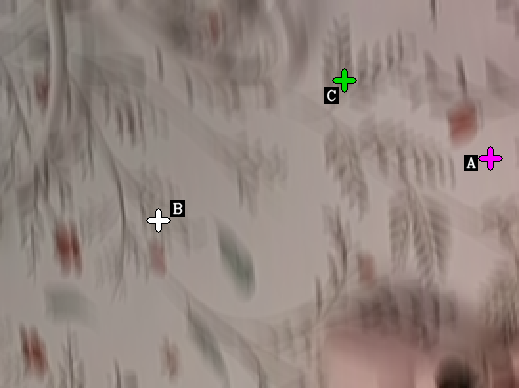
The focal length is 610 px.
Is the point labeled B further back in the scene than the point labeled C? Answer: Yes
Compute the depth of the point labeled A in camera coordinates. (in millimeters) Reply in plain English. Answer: From the viewpoint of this photo, the point labeled A is 194 mm away.
